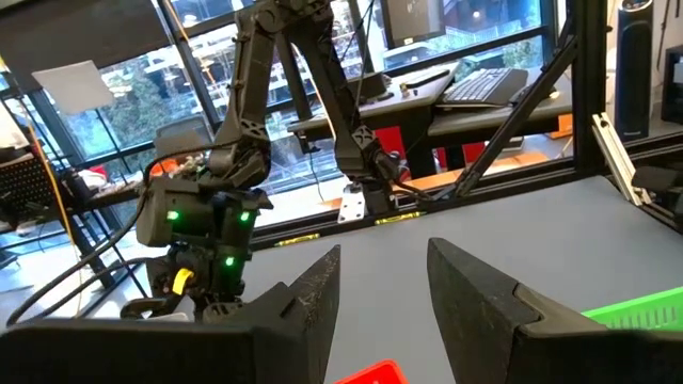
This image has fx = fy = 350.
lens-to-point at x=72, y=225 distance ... 208 cm.
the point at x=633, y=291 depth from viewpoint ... 36 cm.
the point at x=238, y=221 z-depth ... 41 cm.
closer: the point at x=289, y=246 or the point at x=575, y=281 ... The point at x=575, y=281.
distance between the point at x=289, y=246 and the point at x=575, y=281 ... 45 cm.
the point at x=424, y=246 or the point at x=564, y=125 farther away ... The point at x=564, y=125.
